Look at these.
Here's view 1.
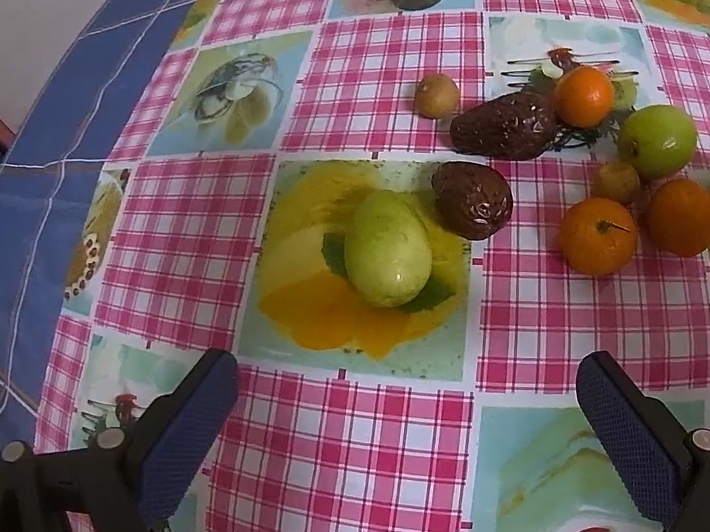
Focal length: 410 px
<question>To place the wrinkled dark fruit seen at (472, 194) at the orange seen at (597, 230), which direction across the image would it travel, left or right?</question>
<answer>right</answer>
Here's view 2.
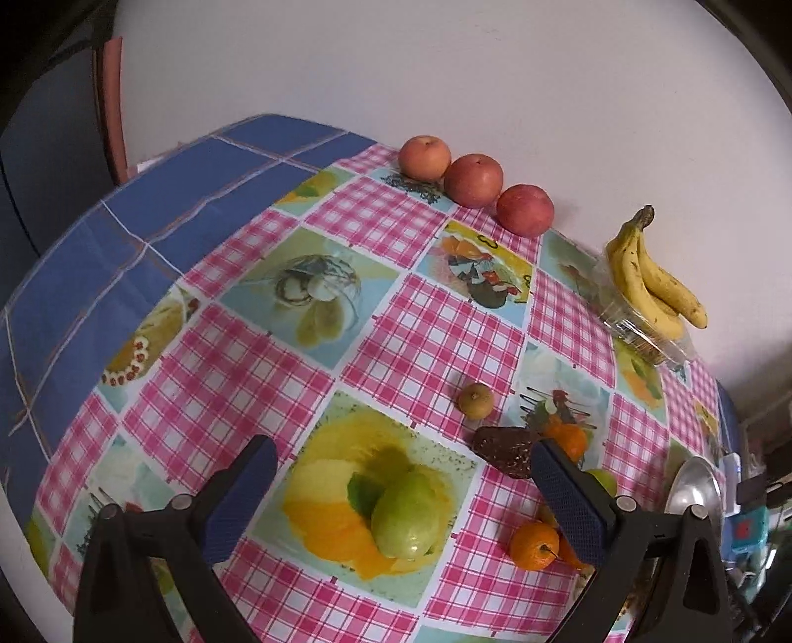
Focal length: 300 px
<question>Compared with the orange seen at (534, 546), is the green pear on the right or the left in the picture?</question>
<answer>left</answer>
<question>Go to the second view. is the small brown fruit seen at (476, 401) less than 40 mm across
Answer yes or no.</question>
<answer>yes</answer>
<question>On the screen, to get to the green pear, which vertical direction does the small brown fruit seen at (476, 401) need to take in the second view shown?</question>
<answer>down</answer>
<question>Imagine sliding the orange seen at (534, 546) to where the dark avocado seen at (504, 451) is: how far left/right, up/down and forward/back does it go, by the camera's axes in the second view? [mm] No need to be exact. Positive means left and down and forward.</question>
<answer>18, -61, 33</answer>
